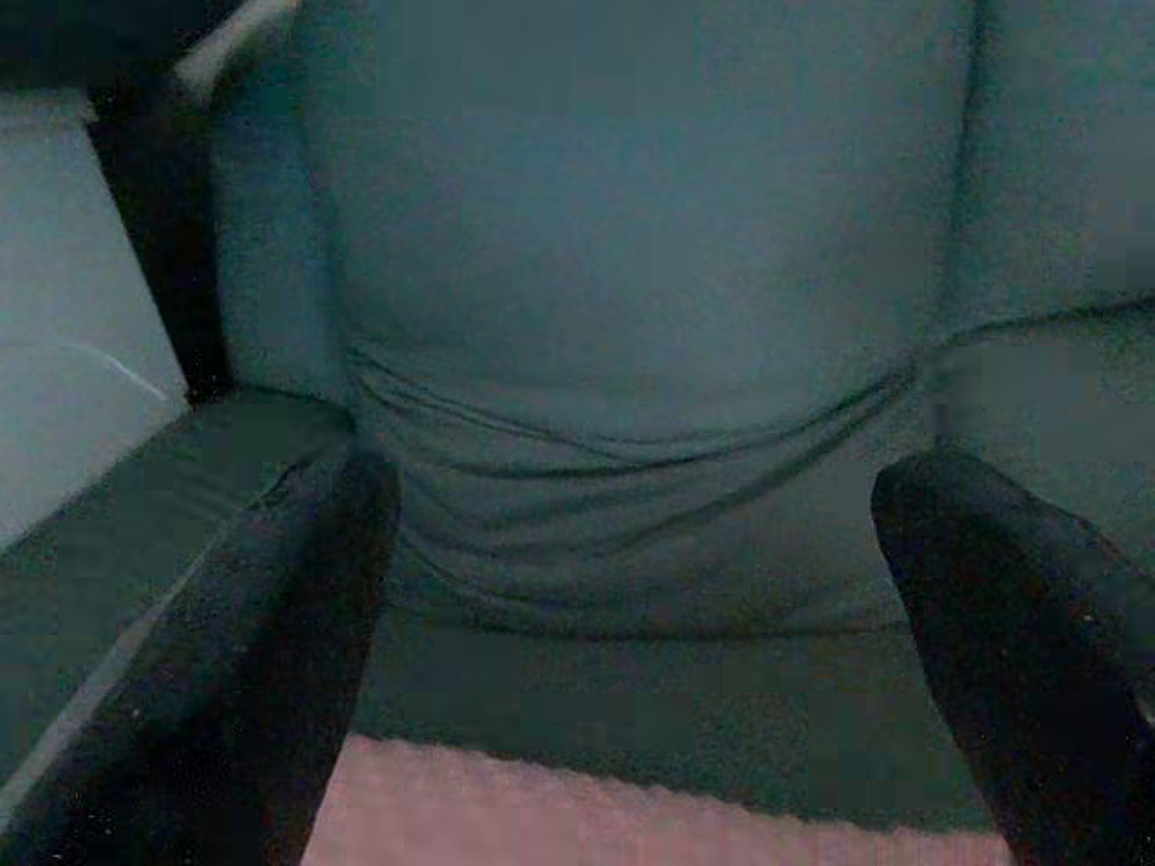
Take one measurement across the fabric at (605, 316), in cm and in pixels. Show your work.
Physical size ≈ 46.2 cm
Edge pixels: (343, 316), (930, 316)
Size in pixels = 930 − 343 = 587 px
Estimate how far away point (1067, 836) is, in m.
0.064
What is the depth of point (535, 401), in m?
0.561
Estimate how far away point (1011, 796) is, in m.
0.073
